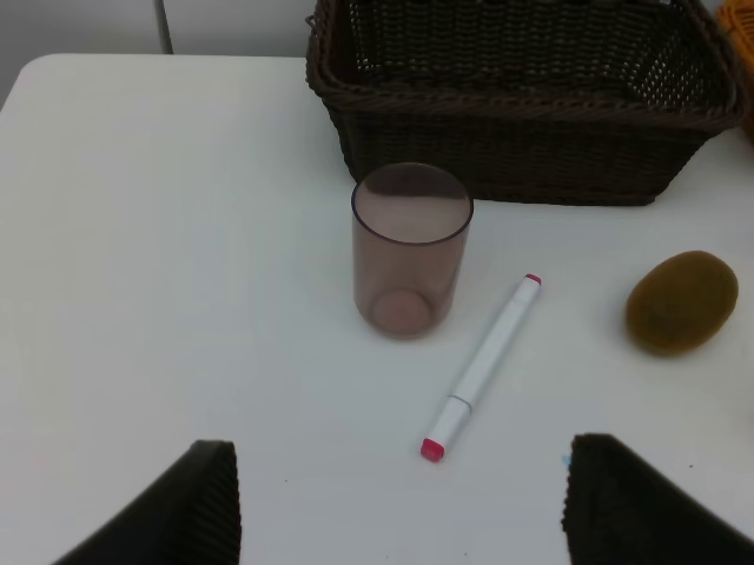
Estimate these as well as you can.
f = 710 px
> Which of these is closer to the viewer: the cup @ [409, 250] or the kiwi @ [682, 301]?
The cup, by the look of it.
> Do you know how wide the kiwi @ [682, 301] is, in cm? A rough figure will do.
Best guess: 8 cm.
> Please give distance of the kiwi @ [682, 301] from the cup @ [409, 250]. [cm] A rough figure will do.
About 19 cm apart.
